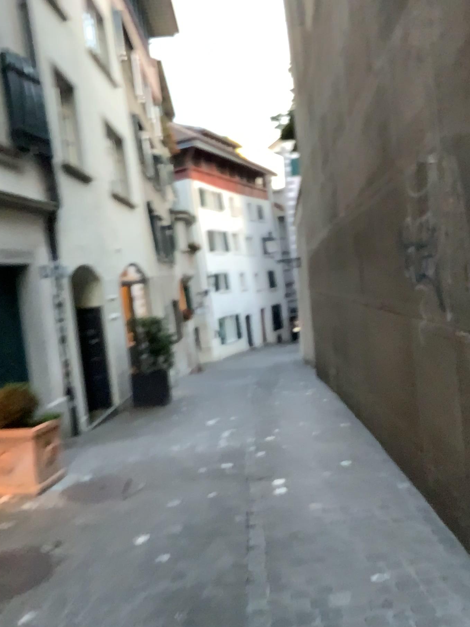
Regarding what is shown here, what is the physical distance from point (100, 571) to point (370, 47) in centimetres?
377

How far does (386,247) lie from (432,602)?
2.27 meters

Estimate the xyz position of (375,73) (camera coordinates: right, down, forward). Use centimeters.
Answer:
(95, -162, 373)

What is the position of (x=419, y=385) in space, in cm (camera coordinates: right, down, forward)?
(110, 42, 332)

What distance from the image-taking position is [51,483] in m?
4.91

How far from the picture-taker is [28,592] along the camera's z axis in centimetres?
298

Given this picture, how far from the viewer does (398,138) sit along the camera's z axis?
3268 millimetres

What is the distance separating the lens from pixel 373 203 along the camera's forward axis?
4172 millimetres

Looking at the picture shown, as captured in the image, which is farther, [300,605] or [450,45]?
[300,605]

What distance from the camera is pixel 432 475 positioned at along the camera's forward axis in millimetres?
3236

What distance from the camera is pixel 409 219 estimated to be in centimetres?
321

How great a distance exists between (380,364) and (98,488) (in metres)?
2.52

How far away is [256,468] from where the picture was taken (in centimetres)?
476

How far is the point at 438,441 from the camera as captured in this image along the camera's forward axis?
10.0ft

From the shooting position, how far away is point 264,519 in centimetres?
363

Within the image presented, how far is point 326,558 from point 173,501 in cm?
150

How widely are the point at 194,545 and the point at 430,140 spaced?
2.61 meters

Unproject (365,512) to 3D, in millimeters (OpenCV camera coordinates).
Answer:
(822, 1252, 3544)

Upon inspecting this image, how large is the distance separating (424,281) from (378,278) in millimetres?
1253
